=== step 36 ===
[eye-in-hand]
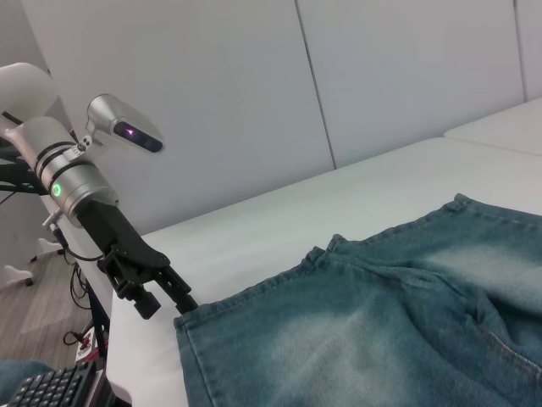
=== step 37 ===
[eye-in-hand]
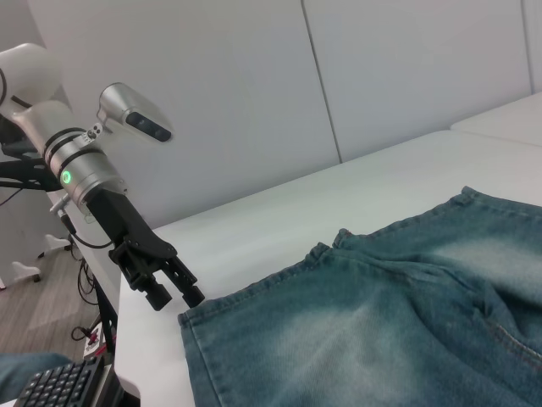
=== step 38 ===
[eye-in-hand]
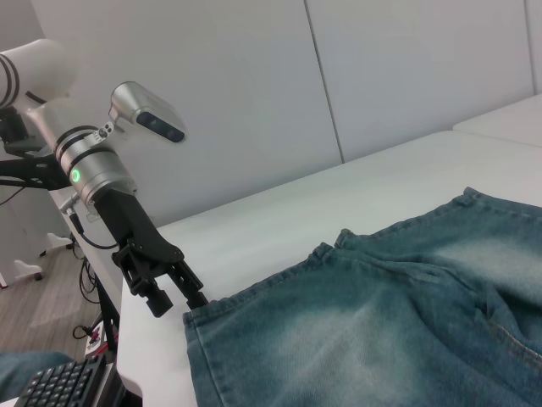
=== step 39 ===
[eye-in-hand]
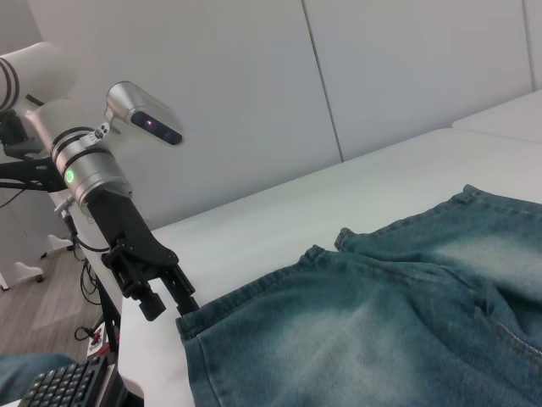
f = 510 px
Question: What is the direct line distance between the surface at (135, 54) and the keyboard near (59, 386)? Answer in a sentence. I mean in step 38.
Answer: The distance separating the surface at (135, 54) and the keyboard near (59, 386) is roughly 50.0cm.

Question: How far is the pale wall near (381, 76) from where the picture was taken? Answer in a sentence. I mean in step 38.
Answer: Seen from the camera, the pale wall near (381, 76) lies at a depth of 89.1cm.

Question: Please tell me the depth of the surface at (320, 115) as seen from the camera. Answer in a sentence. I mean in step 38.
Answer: Looking through the camera, the surface at (320, 115) is about 88.9cm away.

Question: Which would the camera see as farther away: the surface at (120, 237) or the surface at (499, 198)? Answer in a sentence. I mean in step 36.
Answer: Comparing how far the surface at (120, 237) and the surface at (499, 198) are from the camera, the farther is the surface at (499, 198).

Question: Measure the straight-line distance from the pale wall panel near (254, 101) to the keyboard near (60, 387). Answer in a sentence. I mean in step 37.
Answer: The real-world distance between the pale wall panel near (254, 101) and the keyboard near (60, 387) is approximately 53.1cm.

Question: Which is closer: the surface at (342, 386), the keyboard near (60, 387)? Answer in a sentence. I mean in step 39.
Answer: Of the surface at (342, 386) and the keyboard near (60, 387), the camera is closer to the surface at (342, 386).

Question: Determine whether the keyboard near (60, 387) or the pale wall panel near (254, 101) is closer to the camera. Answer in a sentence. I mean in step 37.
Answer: The keyboard near (60, 387) and the pale wall panel near (254, 101) differ in depth, and the closer of them is the keyboard.

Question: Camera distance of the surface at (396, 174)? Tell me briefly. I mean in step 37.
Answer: The surface at (396, 174) appears at a camera distance of 79.0cm.

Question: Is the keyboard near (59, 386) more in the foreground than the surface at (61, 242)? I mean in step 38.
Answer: Yes

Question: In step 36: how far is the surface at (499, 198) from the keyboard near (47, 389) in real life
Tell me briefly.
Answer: Straight-line distance, the keyboard near (47, 389) to the surface at (499, 198): 53.0cm.

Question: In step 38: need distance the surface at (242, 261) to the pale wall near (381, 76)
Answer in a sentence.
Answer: A straight line from the surface at (242, 261) to the pale wall near (381, 76) would be 44.3cm long.

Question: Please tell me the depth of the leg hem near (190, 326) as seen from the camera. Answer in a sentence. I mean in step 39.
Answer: The leg hem near (190, 326) lies at roughly 51.5cm from the camera.

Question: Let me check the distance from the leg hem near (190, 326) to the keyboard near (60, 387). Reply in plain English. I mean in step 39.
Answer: Straight-line distance, the leg hem near (190, 326) to the keyboard near (60, 387): 13.0cm.

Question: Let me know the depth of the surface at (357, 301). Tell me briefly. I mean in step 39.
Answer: The scene depth at the surface at (357, 301) is 46.2cm.

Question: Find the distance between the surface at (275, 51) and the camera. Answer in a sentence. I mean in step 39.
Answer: By my estimate, the surface at (275, 51) is 83.3cm from the camera.

